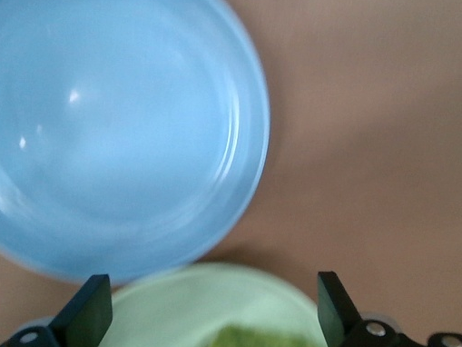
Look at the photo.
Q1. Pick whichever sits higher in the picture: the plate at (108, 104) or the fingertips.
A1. In the picture, the plate at (108, 104) appears higher than the fingertips.

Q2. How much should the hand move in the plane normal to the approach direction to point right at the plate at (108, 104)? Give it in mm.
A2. It's 73 millimeters to the left and 81 millimeters up.

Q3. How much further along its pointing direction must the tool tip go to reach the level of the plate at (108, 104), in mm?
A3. 74 millimeters more.

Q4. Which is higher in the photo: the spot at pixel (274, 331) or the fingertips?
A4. The fingertips are higher in the photo.

